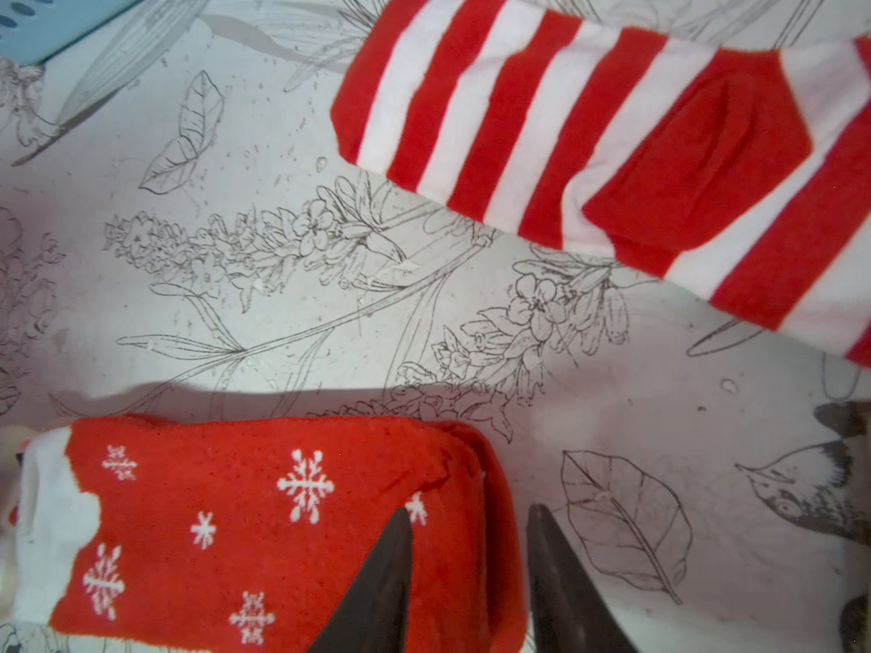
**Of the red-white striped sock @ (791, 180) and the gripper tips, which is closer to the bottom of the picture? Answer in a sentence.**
The gripper tips are nearer the bottom of the picture than the red-white striped sock @ (791, 180).

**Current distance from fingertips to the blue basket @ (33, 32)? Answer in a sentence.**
The distance separating the blue basket @ (33, 32) from the fingertips is 13.4 inches.

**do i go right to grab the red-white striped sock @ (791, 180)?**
Yep.

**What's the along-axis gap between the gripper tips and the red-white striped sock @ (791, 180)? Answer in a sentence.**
Projected onto the approach axis, the distance from the fingertips to the red-white striped sock @ (791, 180) comes to 1.6 inches.

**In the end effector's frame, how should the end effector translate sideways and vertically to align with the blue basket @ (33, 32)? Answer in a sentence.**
In gripper coordinates, pointing the fingers straight at the blue basket @ (33, 32) calls for a shift of 9.8 inches to the left and 5.2 inches up.

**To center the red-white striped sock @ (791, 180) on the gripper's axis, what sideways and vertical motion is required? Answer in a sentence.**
The alignment correction needed for the red-white striped sock @ (791, 180) in the gripper's frame is 3.3 inches to the right and 3.0 inches up.

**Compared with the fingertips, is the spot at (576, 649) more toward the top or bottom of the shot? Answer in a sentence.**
The spot at (576, 649) is closer to the bottom edge than the fingertips.

